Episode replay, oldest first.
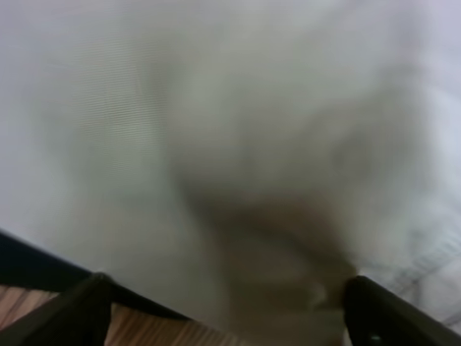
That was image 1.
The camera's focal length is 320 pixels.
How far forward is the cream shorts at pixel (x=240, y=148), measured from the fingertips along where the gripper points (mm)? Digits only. 24
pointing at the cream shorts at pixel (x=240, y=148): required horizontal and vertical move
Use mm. 4 to the right; 37 up
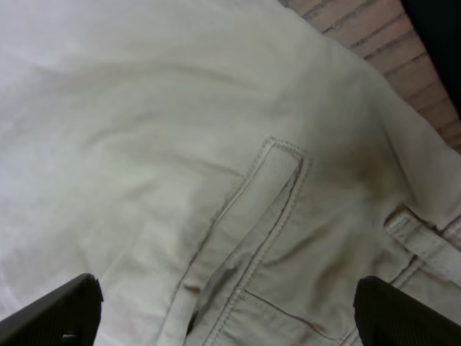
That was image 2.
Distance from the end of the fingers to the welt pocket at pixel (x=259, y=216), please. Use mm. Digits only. 66
